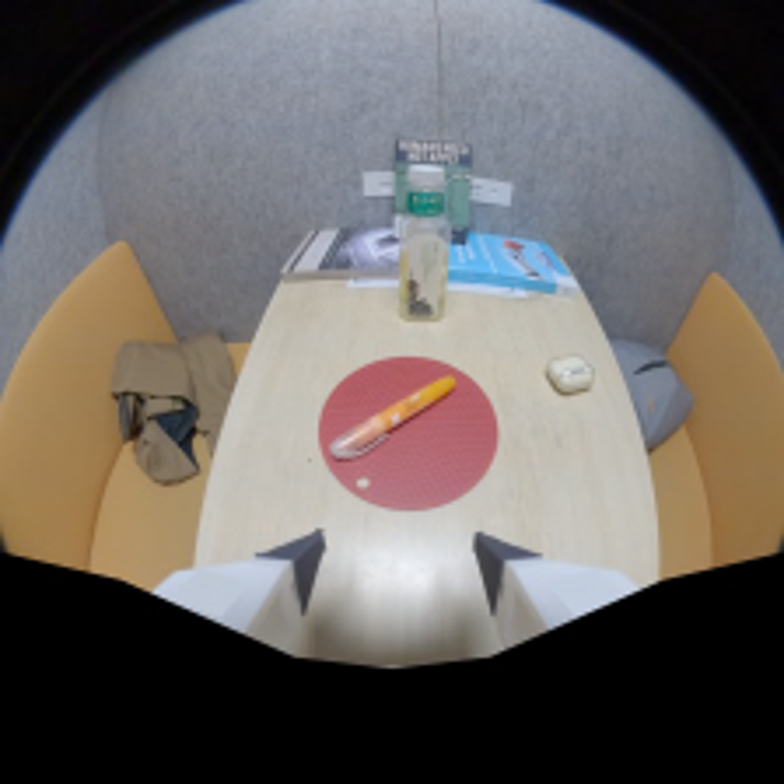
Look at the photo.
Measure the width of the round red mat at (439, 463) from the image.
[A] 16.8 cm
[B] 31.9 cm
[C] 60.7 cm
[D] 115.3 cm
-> [A]
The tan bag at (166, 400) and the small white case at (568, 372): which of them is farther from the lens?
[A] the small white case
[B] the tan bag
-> [B]
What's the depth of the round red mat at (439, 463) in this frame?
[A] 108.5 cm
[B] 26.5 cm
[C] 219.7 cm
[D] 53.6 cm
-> [B]
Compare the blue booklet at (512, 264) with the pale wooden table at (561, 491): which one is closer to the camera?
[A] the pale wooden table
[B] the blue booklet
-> [A]
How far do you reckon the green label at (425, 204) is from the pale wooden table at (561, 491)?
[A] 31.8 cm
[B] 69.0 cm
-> [A]
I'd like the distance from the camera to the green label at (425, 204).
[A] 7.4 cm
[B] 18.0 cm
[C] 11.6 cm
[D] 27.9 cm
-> [D]
